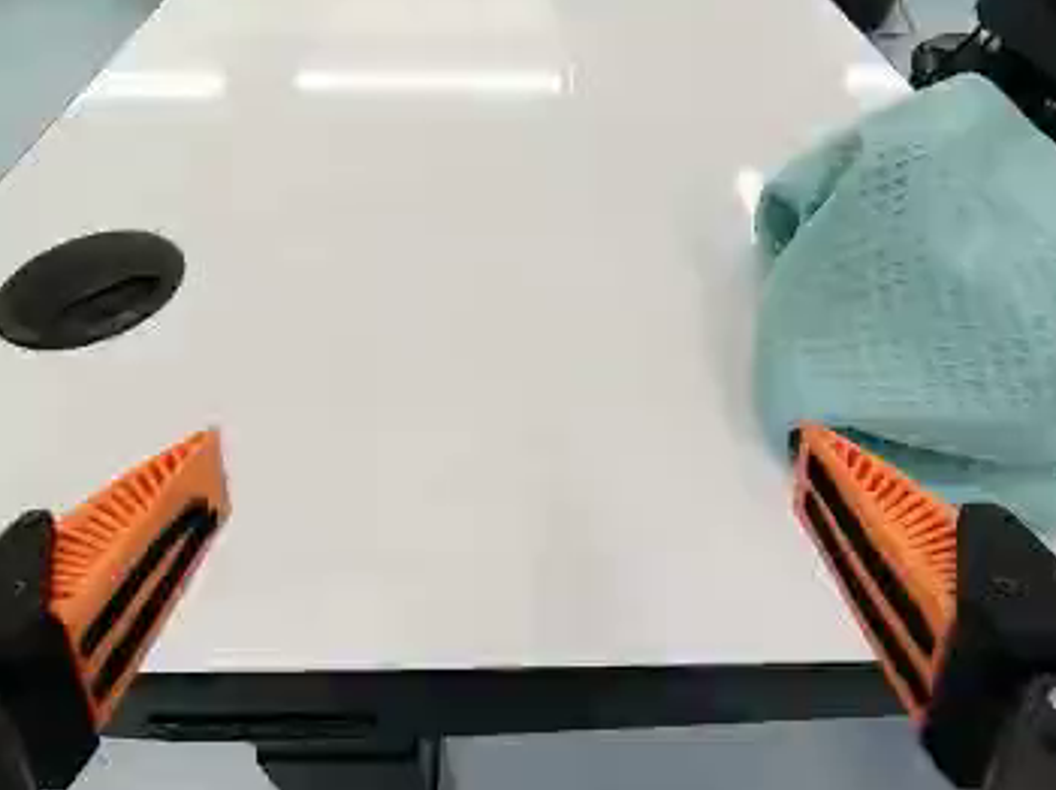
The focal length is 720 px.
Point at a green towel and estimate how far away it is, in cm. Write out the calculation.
Pixel: (973, 309)
Edges: (859, 125), (1049, 526)
Span in the image = √((1049 - 859)² + (526 - 125)²) = 444 px
Actual span ≈ 16.7 cm
Depth = focal length · actual span / span in the image = 720 · 16.7 / 444 = 27.1 cm
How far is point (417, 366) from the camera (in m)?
0.317
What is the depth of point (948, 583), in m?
0.122
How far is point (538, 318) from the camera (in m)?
0.340
